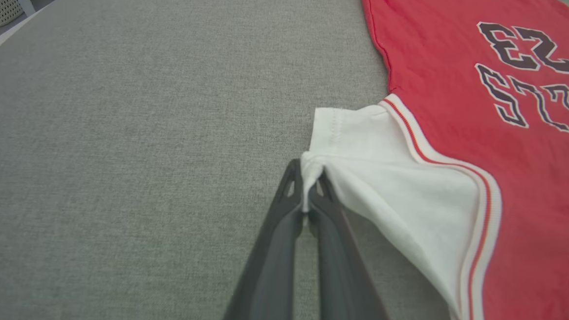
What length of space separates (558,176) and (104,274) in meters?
0.293

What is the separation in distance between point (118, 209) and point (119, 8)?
9.13 inches

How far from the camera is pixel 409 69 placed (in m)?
0.195

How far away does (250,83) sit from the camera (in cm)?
18.3

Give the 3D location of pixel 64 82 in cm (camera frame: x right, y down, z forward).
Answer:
(-17.5, -6.2, 18.6)

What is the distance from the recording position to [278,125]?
6.50 inches

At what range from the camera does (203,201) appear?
0.467 feet

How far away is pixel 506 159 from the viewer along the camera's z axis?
159mm

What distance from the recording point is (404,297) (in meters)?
0.125

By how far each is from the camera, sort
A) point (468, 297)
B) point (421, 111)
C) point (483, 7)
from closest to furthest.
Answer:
point (468, 297) → point (421, 111) → point (483, 7)

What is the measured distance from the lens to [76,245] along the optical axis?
0.430ft

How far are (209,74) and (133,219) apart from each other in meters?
0.116

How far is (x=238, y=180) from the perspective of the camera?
0.148 metres

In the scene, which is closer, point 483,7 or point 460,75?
point 460,75

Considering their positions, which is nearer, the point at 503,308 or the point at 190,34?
the point at 503,308

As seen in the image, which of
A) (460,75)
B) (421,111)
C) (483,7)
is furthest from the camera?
(483,7)

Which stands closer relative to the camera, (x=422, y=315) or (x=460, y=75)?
(x=422, y=315)

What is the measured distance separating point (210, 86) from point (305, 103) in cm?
7.4

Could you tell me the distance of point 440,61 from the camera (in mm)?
204

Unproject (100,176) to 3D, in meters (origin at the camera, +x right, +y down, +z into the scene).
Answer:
(-0.112, 0.010, 0.147)

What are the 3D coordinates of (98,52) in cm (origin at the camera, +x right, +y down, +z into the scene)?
(-16.3, -9.4, 20.5)

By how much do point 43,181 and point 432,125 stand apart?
26.1cm

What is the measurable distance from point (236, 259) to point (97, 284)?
72 millimetres
